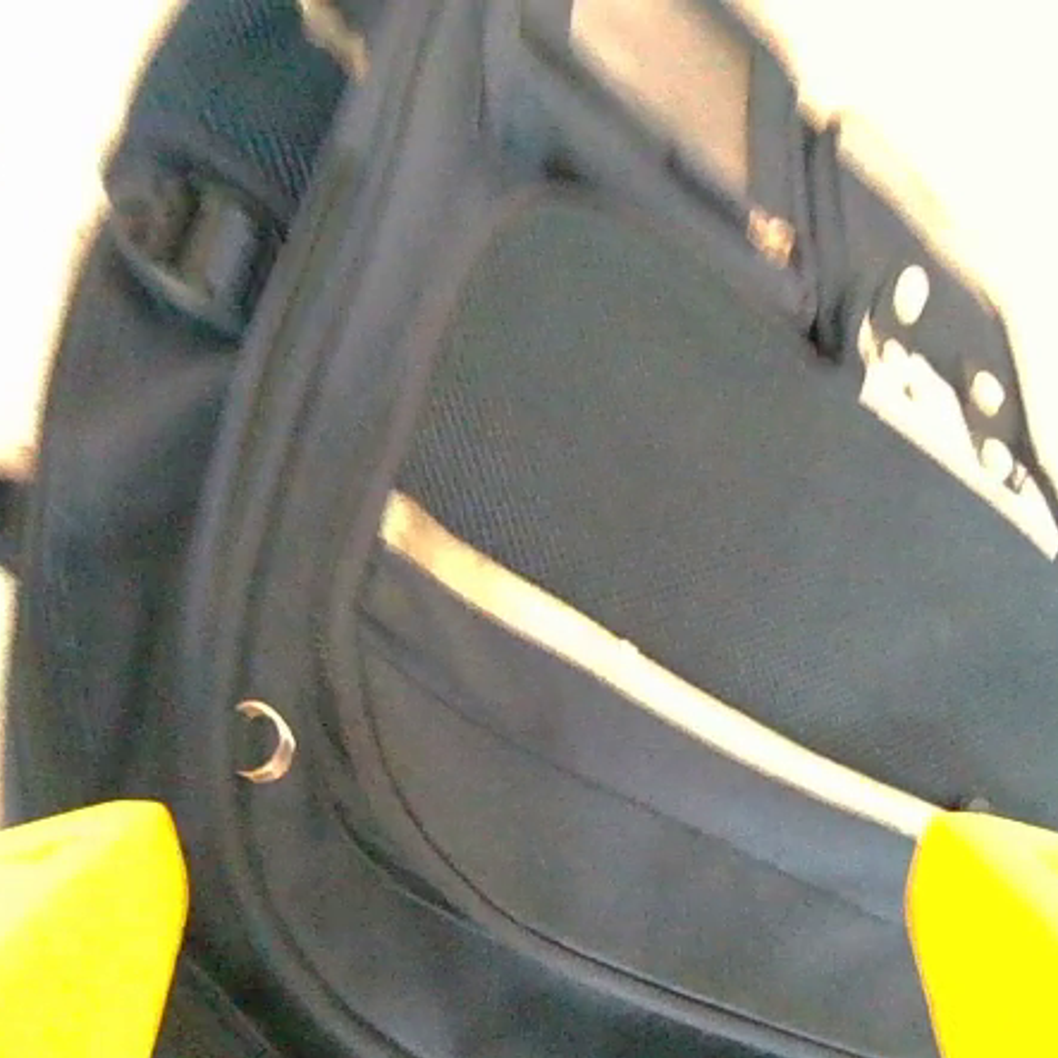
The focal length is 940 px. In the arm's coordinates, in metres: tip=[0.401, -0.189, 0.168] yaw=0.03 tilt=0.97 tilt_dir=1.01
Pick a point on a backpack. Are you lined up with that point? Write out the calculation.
Backpack: at (478, 548)
Going straight down, the gripper lands at: (232, 831)
Offset right in the picture ≈ 0.037 m
Offset up in the picture ≈ 0.054 m
Picture right, in the arm's axes = (cos(yaw), sin(yaw)) = (cos(0.03), sin(0.03)) = (1.000, 0.030)
Picture up, in the arm's axes = (-sin(yaw), cos(yaw)) = (-0.030, 1.000)
Move = offset right × picture right + offset up × picture up = 0.037 × (1.000, 0.030) + 0.054 × (-0.030, 1.000) = (0.035, 0.055) m
Target = tip + move = (0.401, -0.189) + (0.035, 0.055) = (0.436, -0.134) m
Distance to move = √(0.035² + 0.055²) = 0.065 m
Lined up (within 0.02 m)? 0.065 ≥ 0.02, so no
